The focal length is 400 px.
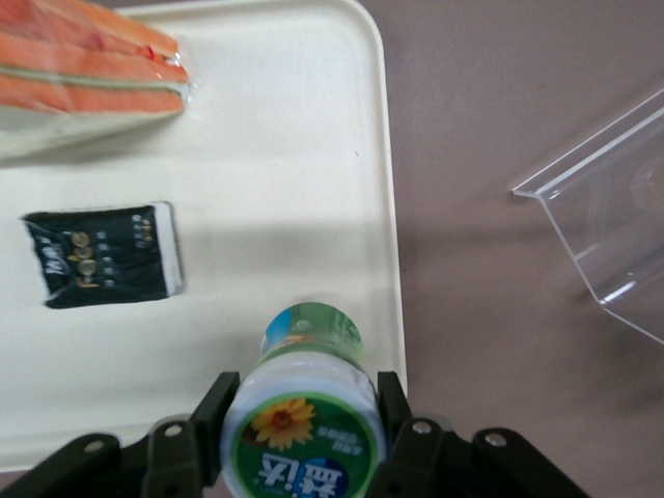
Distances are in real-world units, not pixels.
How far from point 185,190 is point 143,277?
56mm

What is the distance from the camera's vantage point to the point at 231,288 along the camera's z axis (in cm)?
24.9

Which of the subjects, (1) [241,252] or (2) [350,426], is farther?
(1) [241,252]

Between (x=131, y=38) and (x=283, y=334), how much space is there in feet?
0.533

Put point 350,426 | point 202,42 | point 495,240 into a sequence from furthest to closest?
point 495,240 > point 202,42 > point 350,426

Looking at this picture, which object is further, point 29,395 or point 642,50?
point 29,395

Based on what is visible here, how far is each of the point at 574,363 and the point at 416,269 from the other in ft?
0.409

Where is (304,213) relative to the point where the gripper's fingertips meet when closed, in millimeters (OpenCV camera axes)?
(-10, -75, 85)

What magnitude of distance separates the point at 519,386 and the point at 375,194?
161mm

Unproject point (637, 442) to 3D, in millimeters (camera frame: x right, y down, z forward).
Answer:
(207, 133, 272)

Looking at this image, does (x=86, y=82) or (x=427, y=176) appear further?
(x=427, y=176)

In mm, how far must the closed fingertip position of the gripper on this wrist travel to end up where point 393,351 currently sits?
112

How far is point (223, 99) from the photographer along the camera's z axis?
0.228 meters

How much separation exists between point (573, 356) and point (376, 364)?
0.426 ft

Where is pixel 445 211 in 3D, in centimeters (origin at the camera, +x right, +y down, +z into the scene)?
(6.6, -2.3, 24.3)

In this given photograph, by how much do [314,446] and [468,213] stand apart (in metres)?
0.170

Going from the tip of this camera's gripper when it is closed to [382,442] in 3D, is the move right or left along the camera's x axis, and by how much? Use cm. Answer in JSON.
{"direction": "right", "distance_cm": 2.4}

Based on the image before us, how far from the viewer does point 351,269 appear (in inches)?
9.73

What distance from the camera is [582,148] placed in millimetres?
235

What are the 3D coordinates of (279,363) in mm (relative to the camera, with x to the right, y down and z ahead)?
(-19, 37, 131)

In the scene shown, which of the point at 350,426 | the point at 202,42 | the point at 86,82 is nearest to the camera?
the point at 350,426

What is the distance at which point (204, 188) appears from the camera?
0.779 feet

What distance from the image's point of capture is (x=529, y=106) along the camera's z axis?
0.758 feet

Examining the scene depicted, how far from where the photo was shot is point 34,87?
153mm

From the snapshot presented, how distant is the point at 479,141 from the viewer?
0.770 ft

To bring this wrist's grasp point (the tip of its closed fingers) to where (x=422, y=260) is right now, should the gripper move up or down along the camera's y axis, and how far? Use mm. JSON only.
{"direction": "up", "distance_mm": 46}

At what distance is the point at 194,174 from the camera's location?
0.236m
